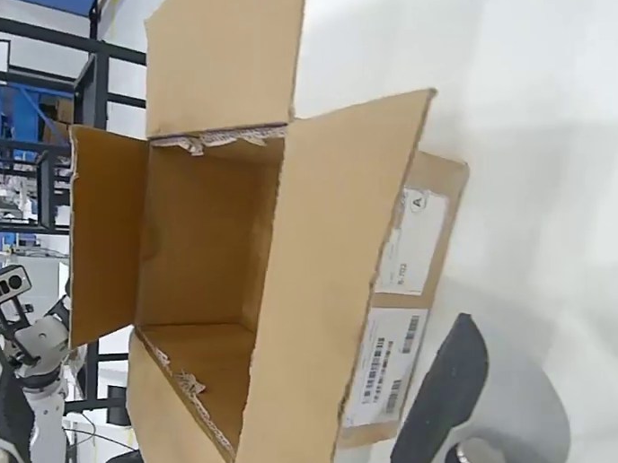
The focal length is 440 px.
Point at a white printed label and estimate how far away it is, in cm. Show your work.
Pixel: (398, 353)
Edge pixels: (371, 424), (400, 308)
Size in the image = sqrt((400 - 371)^2 + (424 - 308)^2) = 120 px
Real size: about 10.0 cm
Depth = focal length * real size / size in the image = 440 * 10.0 / 120 = 36.7 cm
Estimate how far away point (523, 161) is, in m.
0.288
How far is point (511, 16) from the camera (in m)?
0.289
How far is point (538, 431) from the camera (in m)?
0.076
